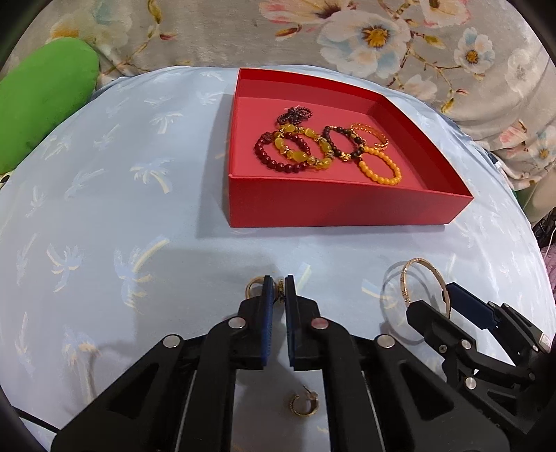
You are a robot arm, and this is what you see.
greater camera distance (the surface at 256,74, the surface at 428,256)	The surface at 256,74.
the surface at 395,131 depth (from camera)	10.5 in.
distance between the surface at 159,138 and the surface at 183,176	2.9 in.
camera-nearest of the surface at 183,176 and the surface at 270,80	The surface at 183,176.
